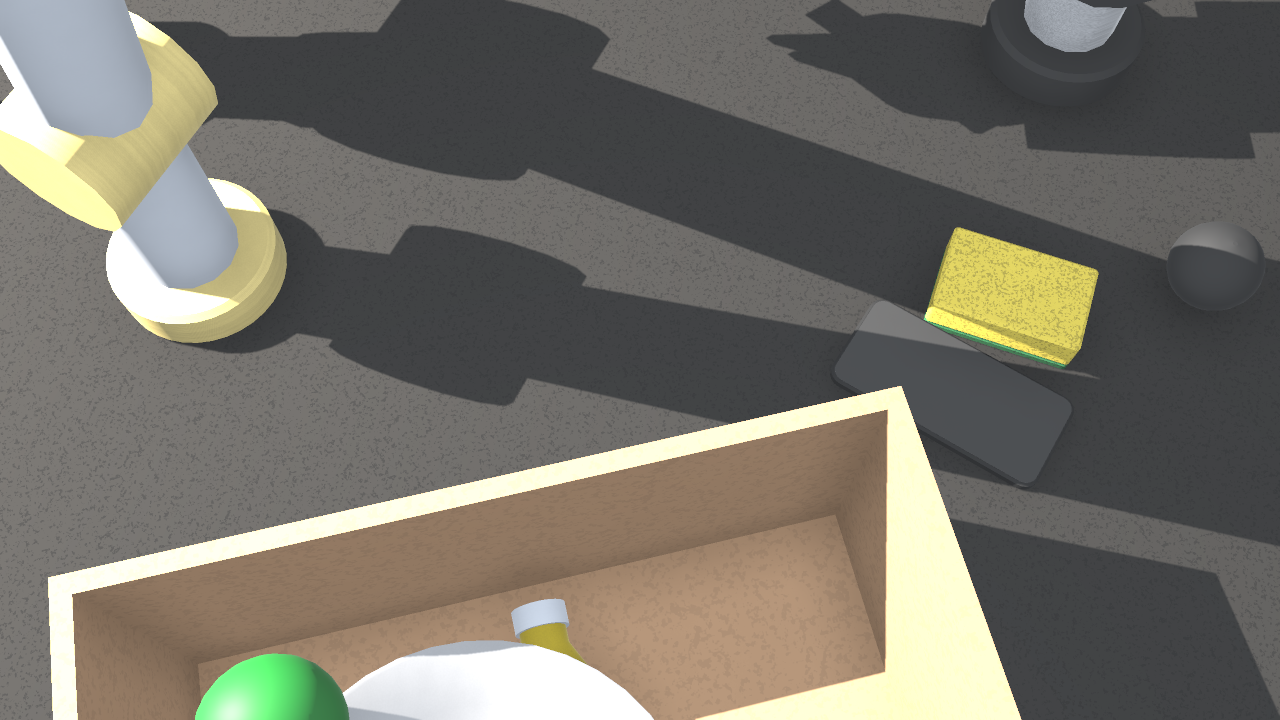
Is distance camera to the sponge at x=1012, y=298 smaller than 170 cm? Answer yes or no.
yes
The phone at x=956, y=393 — depth? No need to be exact.
75 cm
Depth estimate for point x=922, y=609, please. No need to be exact.
58 cm
